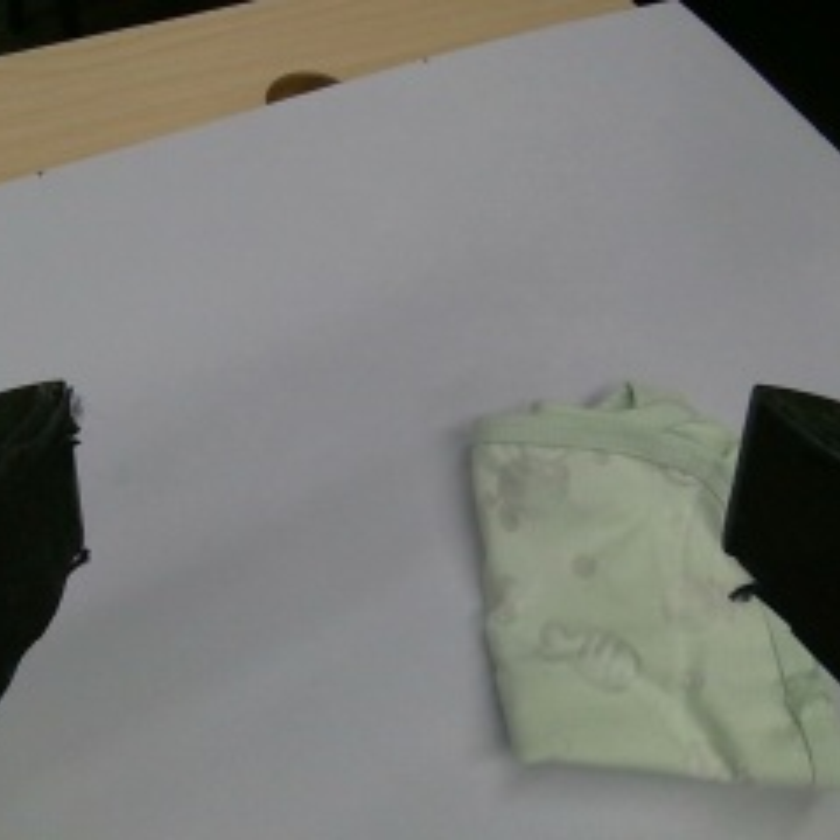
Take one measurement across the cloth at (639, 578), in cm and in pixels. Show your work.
Actual span ≈ 12.7 cm
Opposite edges: (599, 403), (683, 771)
Span in the image = √((683 − 599)² + (771 − 403)²) = 377 px
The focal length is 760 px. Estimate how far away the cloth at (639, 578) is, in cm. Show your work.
Distance from the camera = focal length × actual span / span in the image = 760 × 12.7 / 377 = 25.6 cm
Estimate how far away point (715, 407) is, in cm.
32.5
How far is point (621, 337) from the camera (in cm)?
33.3
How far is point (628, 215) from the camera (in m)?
0.368
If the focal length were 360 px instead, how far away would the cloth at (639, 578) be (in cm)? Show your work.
Distance from the camera = focal length × actual span / span in the image = 360 × 12.7 / 377 = 12.1 cm
